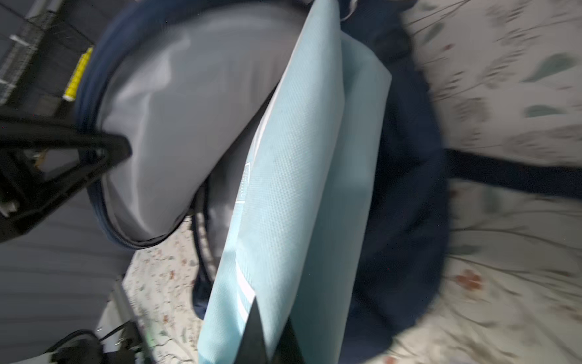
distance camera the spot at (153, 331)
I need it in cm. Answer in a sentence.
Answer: The camera is 43.1 cm from the spot at (153, 331).
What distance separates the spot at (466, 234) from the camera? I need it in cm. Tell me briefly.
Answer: Roughly 20.6 cm from the viewpoint.
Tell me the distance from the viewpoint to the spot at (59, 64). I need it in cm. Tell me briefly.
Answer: Looks like 46.9 cm.
